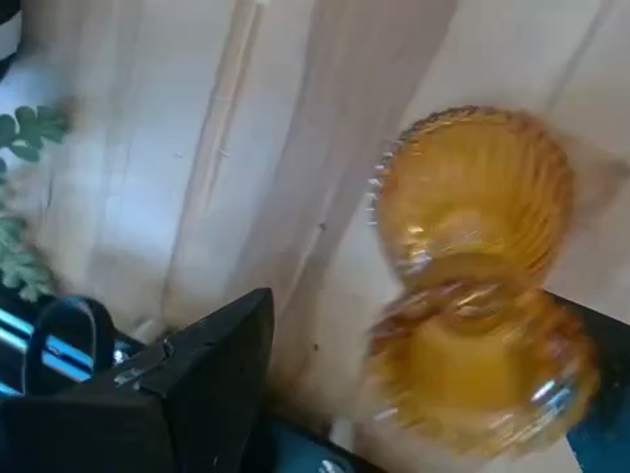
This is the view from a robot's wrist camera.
Camera frame vertical offset sign from the gripper axis for the amber candle stick holder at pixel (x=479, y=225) = Up.
the amber candle stick holder ahead of fingertips along the tool axis = 14 millimetres.
the amber candle stick holder lateral offset from jaws = Right: 23 millimetres.
